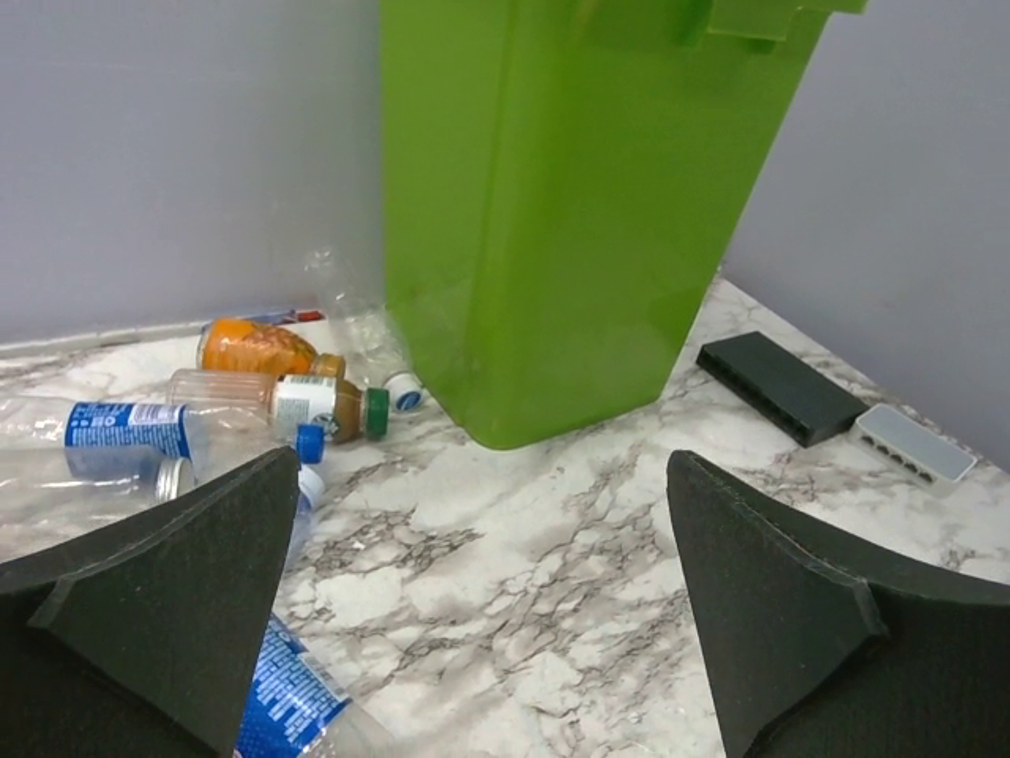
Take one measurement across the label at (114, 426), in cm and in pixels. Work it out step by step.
Actual size: about 7.7 cm
Edges: (67, 422), (185, 432)
Apparent size = sqrt((185 - 67)^2 + (432 - 422)^2) = 118 px
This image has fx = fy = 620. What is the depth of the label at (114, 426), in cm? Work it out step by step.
Distance from the camera = focal length * actual size / apparent size = 620 * 7.7 / 118 = 40.5 cm
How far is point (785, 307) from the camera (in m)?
0.886
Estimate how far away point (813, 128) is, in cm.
80.0
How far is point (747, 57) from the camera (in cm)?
41.2
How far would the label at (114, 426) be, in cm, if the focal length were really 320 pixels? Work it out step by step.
Distance from the camera = focal length * actual size / apparent size = 320 * 7.7 / 118 = 20.9 cm
